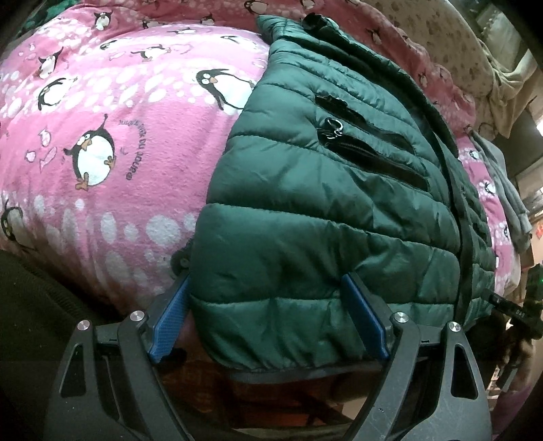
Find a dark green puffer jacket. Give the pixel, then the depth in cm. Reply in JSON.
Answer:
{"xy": [326, 190], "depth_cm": 10.4}

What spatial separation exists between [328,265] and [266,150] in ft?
0.215

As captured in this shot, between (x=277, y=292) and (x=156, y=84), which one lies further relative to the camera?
(x=156, y=84)

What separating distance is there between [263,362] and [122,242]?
0.098 meters

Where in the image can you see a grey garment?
(509, 190)

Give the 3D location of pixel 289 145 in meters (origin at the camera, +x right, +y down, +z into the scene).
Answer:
(0.011, -0.042, 0.108)

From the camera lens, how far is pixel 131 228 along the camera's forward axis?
0.316 feet

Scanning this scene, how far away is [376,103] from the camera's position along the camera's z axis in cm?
17.3

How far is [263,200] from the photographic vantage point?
0.313ft

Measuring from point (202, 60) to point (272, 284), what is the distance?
0.186m

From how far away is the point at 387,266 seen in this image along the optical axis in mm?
107

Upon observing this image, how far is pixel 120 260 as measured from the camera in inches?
3.74

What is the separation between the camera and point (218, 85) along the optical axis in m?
0.132

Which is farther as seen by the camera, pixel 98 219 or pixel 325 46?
pixel 325 46

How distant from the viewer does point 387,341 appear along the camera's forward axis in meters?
0.060

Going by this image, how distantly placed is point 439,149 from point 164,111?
10.78 inches

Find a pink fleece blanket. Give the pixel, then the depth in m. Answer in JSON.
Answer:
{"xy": [112, 112], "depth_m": 0.104}

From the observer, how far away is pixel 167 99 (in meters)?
0.113

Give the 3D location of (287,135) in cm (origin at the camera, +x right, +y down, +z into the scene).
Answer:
(1.1, -4.8, 10.9)
